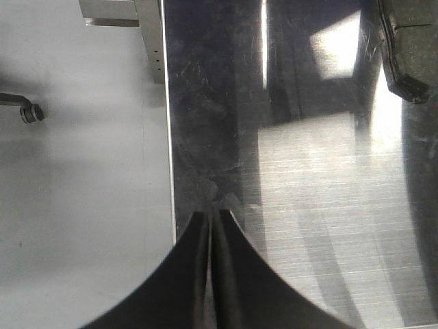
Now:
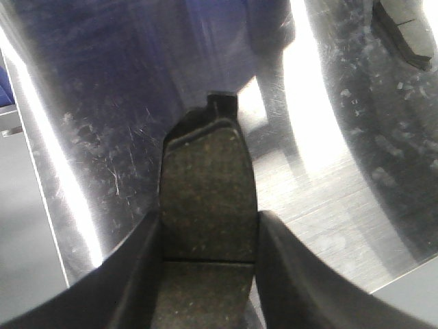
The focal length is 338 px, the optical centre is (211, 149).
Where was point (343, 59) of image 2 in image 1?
out of view
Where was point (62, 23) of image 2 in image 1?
out of view
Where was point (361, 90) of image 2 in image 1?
out of view
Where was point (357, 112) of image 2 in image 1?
out of view
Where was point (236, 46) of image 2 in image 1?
out of view
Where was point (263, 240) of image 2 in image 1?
on the gripper
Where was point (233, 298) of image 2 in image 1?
moved
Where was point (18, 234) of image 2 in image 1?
[69, 128]
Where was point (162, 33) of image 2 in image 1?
out of view
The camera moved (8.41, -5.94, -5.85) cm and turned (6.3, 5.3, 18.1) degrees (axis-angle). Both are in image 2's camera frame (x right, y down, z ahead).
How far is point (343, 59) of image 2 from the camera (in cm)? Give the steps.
In image 1: out of view, so can't triangulate
Estimated depth ≈ 39.3 cm
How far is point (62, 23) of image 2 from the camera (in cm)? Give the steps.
In image 1: out of view, so can't triangulate
Estimated depth ≈ 38.5 cm
